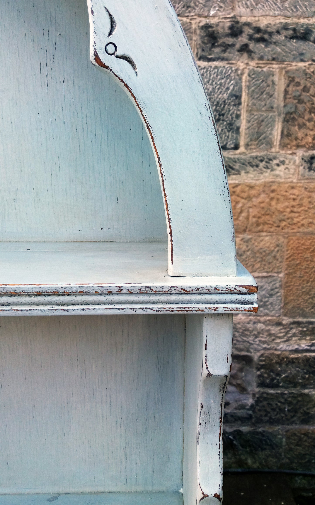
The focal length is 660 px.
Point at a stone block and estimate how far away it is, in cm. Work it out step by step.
Location: (224, 101)
Edge pixels: (219, 67), (232, 148)
Apparent size = sqrt((232 - 219)**2 + (148 - 67)**2) = 82 px
Real size ~ 25.0 cm
Distance from the camera = focal length * real size / apparent size = 660 * 25.0 / 82 = 201.2 cm
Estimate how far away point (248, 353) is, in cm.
212.0
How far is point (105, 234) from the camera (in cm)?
140.6
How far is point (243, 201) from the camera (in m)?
2.050
